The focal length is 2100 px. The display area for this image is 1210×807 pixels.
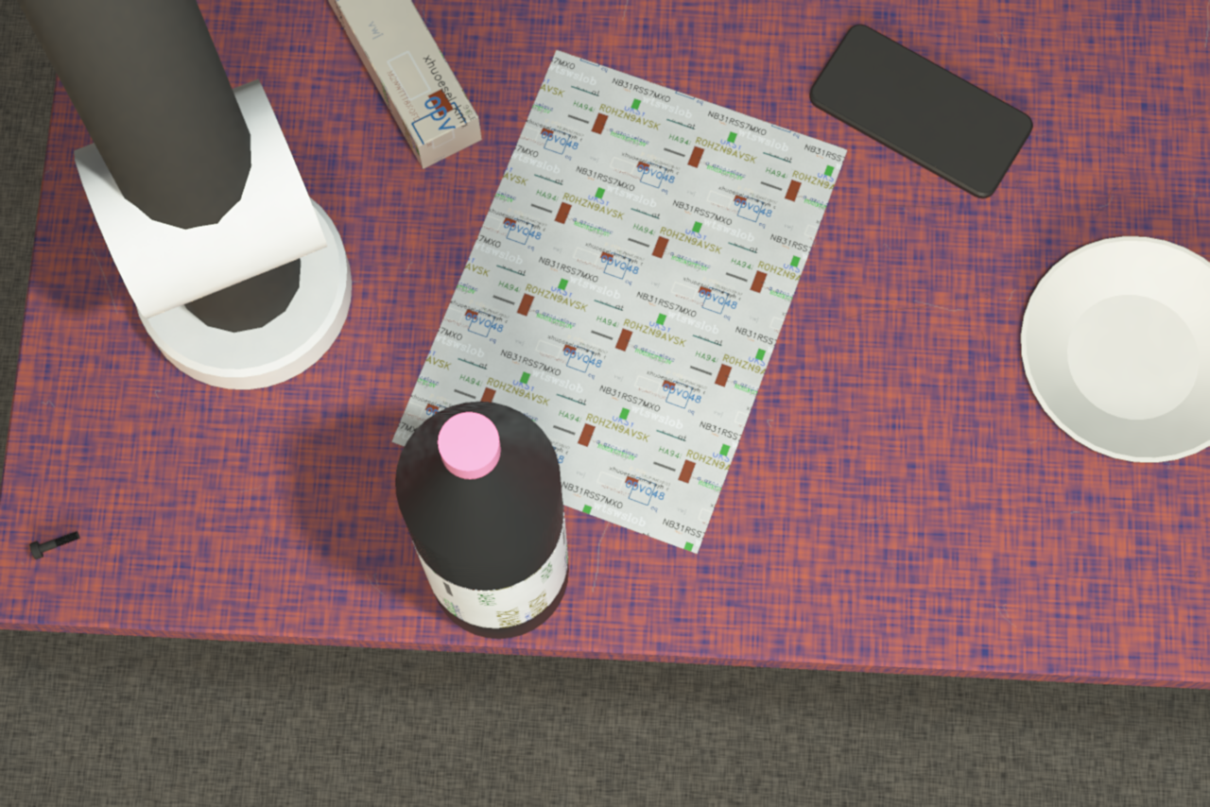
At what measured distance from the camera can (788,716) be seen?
6.756ft

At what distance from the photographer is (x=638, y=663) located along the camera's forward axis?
207.4cm

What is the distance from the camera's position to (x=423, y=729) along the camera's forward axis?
6.746 ft

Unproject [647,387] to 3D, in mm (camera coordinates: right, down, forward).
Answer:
(27, -10, 1370)

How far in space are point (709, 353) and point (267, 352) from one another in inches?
11.27

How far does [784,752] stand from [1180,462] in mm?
782

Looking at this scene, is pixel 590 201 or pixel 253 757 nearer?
pixel 590 201

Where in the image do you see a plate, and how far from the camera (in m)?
(1124, 348), 1.373 m

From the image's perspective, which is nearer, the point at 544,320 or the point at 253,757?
the point at 544,320

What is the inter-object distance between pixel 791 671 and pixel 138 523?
0.892m

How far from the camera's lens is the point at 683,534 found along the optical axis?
1.343 metres

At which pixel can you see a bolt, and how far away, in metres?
[51, 544], 1.333 metres

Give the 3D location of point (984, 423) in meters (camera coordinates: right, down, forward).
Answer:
(0.246, 0.013, 1.363)

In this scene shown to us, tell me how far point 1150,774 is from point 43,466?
117.2cm

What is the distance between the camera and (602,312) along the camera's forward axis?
54.52 inches

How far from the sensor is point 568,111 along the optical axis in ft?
4.676

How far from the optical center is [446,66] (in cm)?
139.3

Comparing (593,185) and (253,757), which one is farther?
(253,757)

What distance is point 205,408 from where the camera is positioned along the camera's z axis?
1.367 metres
